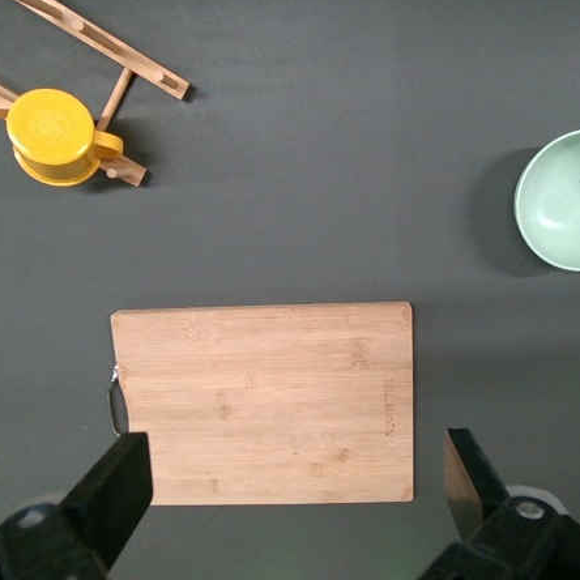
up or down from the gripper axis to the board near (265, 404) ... down
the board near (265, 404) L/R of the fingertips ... left
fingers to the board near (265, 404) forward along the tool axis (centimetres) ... 39.7
